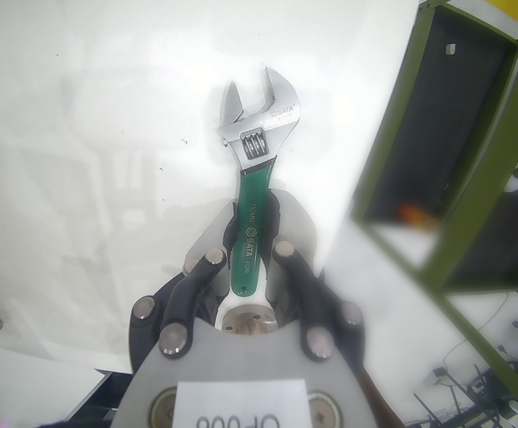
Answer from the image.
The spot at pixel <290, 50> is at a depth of 3.5 inches.
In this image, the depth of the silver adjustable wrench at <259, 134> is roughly 3.9 inches.
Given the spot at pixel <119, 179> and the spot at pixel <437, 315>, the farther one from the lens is the spot at pixel <437, 315>.
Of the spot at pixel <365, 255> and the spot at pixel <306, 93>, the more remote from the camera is the spot at pixel <365, 255>.
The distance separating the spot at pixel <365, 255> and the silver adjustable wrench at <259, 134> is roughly 42.2 inches.
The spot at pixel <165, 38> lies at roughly 3.3 inches from the camera.
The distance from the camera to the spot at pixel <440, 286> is 15.3 inches.
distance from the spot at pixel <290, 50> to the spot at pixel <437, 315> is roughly 76.8 inches
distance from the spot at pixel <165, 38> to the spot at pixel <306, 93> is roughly 2.8 inches
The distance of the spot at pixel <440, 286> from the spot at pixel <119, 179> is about 23.3 inches.
